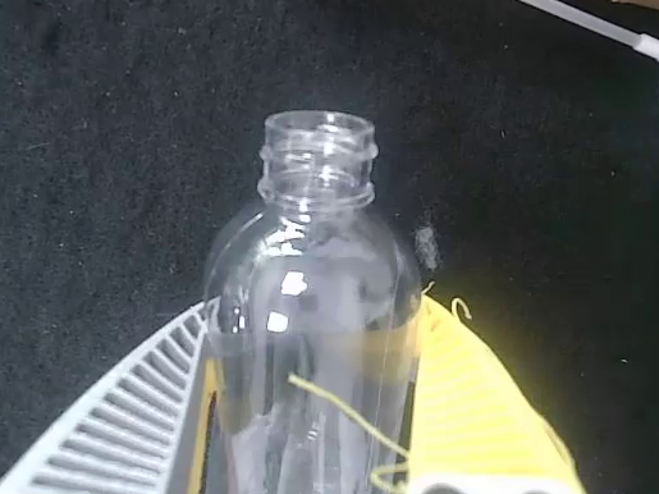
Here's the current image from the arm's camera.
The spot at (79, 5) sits 6 inches from the camera.
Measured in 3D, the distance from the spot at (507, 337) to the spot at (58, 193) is 6 inches.
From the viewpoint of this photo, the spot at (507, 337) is 7 inches away.
